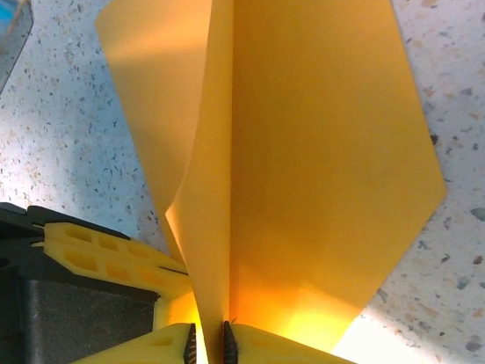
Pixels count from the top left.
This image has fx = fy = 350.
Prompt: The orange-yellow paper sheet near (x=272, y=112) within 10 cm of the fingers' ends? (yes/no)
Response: yes

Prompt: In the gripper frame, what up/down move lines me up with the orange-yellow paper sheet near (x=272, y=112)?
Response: up: 5.3 cm

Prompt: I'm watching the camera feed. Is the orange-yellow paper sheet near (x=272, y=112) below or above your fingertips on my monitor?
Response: above

